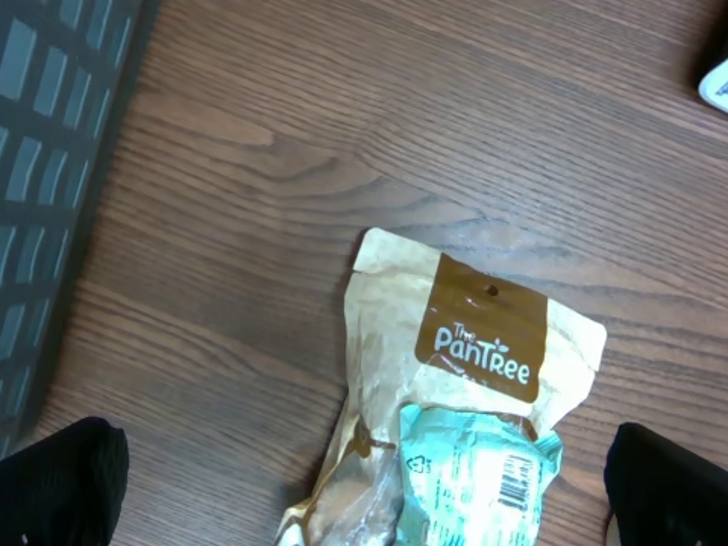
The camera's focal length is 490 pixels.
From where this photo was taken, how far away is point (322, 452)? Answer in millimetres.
Depth: 293 millimetres.
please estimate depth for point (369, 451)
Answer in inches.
9.9 inches.
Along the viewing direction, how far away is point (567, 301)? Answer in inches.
Around 11.5 inches.
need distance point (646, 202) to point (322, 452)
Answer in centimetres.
Around 24.2 centimetres.
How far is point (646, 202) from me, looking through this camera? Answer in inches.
It's 11.4 inches away.
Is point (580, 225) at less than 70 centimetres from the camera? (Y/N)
Y
